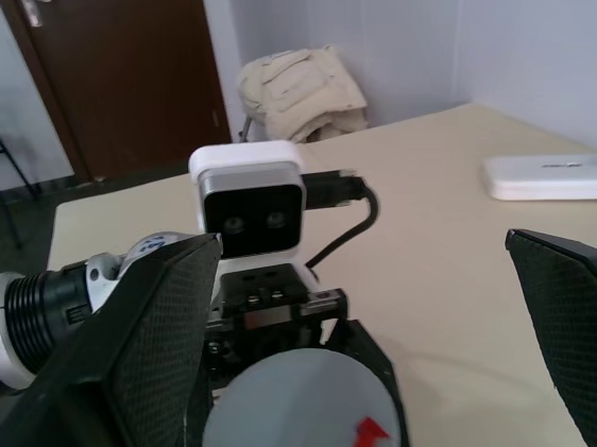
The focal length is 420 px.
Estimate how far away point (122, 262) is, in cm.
26.3
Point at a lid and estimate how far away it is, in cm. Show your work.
Position in the image: (303, 411)
Endpoints: (212, 407), (394, 407)
Size in pixels = 394 - 212 = 182 px
Physical size ≈ 4.8 cm
Distance = focal length * physical size / size in pixels = 420 * 4.8 / 182 = 11.1 cm
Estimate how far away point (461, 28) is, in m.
0.816
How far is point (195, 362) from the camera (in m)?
0.084
